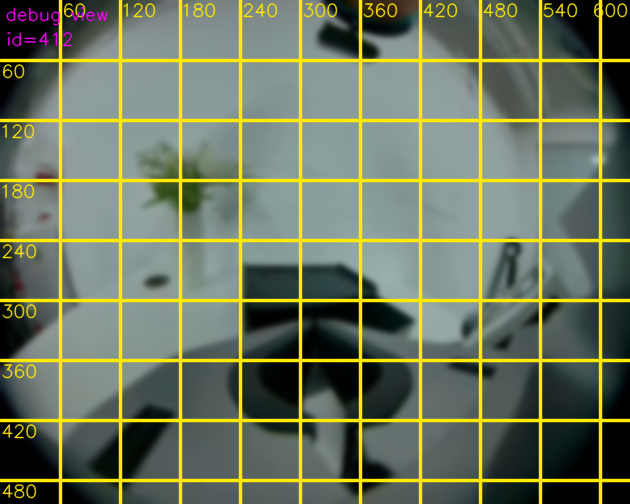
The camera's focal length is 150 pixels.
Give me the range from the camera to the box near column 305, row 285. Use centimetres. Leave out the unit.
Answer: 24.4
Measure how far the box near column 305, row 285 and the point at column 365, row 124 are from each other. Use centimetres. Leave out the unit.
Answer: 46.9
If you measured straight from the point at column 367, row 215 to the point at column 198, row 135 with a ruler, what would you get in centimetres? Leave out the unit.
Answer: 51.3
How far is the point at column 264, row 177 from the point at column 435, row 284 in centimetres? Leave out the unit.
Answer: 77.6
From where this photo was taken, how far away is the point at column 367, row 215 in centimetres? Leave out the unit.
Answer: 41.0
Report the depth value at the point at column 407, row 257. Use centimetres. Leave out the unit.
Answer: 47.7
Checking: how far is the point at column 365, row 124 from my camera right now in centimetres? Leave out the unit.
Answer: 34.4
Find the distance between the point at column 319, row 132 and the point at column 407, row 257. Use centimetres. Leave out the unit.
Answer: 48.2
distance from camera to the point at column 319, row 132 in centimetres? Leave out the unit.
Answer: 32.8
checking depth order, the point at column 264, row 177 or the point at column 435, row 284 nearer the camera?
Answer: point at column 264, row 177
